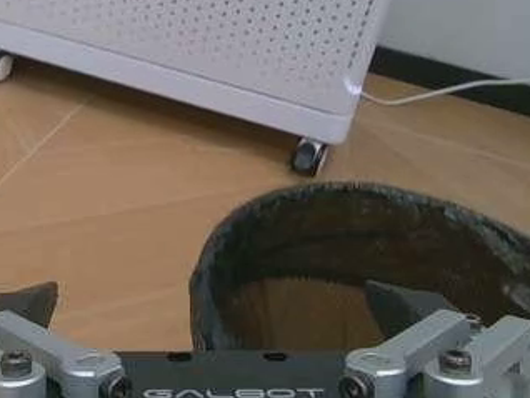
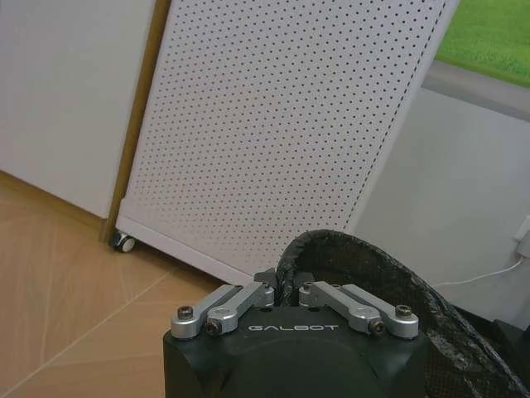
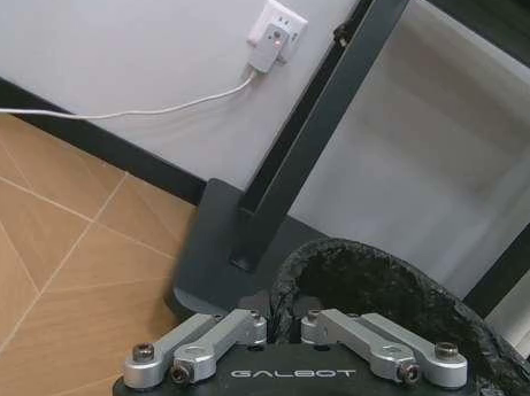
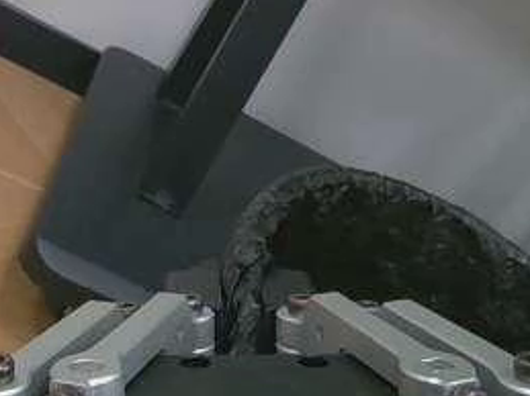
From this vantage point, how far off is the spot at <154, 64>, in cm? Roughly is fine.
about 94 cm
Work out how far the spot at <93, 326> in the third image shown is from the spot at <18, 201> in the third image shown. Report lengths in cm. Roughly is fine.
about 26 cm
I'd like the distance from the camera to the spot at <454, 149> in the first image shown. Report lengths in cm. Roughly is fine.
about 114 cm
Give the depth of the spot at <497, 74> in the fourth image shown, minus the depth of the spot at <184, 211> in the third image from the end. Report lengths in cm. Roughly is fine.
21 cm
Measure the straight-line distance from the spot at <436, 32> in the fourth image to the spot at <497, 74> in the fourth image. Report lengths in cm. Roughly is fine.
about 10 cm
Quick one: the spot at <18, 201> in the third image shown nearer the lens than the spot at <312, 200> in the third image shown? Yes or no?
yes
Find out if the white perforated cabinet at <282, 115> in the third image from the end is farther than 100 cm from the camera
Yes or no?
no
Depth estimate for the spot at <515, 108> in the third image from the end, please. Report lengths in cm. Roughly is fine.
about 97 cm
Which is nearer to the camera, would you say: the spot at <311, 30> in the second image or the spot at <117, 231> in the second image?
the spot at <311, 30> in the second image
